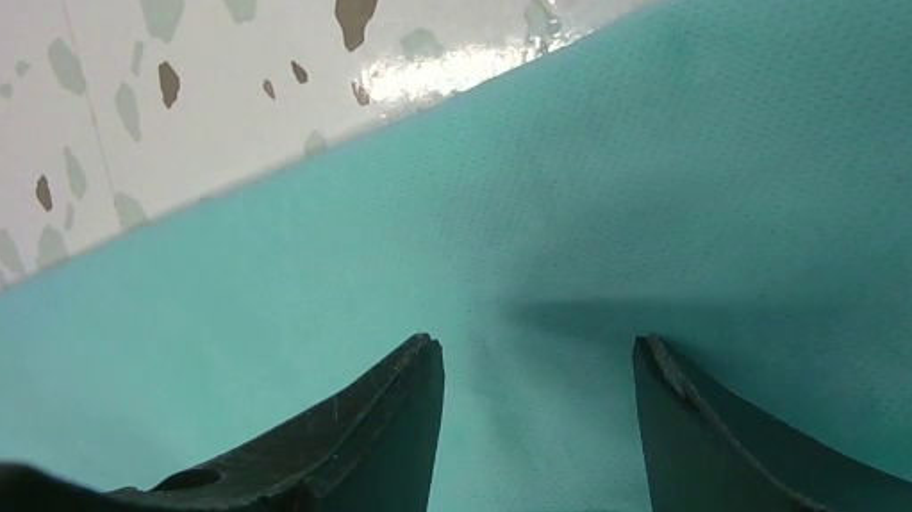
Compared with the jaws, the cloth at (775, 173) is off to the right.
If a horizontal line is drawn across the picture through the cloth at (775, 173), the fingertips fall below it.
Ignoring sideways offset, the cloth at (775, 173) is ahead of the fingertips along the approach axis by 1.1 cm.
